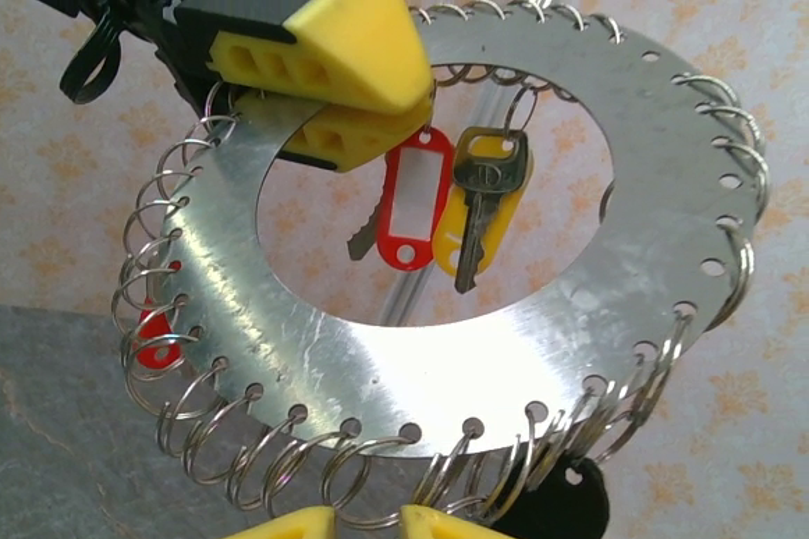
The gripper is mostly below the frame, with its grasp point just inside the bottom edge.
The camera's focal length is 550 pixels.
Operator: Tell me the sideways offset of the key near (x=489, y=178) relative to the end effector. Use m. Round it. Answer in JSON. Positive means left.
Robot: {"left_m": -0.04}
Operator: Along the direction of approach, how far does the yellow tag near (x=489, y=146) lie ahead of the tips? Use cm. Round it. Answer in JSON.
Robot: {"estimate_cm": 10}
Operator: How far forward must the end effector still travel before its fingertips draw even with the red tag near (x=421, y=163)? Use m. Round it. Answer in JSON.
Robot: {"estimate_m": 0.11}
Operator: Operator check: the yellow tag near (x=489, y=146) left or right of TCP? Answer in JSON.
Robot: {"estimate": "right"}
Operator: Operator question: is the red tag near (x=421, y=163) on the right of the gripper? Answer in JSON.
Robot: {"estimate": true}
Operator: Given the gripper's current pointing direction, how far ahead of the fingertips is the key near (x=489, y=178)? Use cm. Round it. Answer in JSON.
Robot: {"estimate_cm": 10}
